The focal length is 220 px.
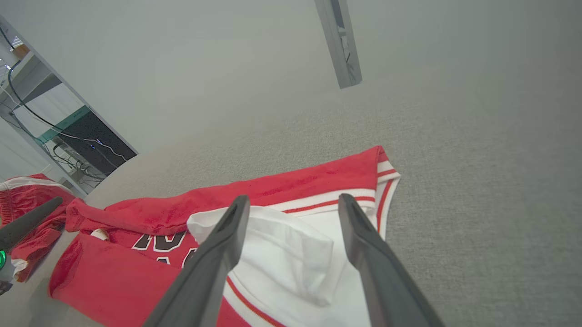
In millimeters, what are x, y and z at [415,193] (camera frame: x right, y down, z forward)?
(95, 9, 170)

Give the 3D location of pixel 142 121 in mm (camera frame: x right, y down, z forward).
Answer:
(-604, -251, 915)

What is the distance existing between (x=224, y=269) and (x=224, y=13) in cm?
70.5

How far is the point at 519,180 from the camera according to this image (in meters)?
0.146

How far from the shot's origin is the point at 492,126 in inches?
7.29

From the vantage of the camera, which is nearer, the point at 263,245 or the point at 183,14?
the point at 263,245

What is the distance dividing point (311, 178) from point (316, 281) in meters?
0.090

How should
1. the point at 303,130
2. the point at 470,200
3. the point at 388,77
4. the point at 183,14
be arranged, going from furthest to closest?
the point at 183,14 → the point at 388,77 → the point at 303,130 → the point at 470,200

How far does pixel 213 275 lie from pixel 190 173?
0.312 metres

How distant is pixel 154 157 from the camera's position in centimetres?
49.8

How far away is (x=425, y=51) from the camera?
55.4 cm

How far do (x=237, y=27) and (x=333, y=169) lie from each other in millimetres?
601

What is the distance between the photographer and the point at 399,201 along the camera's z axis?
0.557ft

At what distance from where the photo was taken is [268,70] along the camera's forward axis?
0.664 m

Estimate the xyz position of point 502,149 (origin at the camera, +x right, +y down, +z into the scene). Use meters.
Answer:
(0.163, -0.025, 0.167)

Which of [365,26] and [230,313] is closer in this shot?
[230,313]

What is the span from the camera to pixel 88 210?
29.7 cm

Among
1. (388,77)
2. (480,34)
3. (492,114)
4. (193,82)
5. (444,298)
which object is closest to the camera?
(444,298)

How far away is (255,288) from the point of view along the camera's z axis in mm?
158

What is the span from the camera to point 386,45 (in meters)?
0.565

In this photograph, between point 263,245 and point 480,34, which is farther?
point 480,34

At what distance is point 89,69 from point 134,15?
325mm

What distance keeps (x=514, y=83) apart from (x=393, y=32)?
424mm
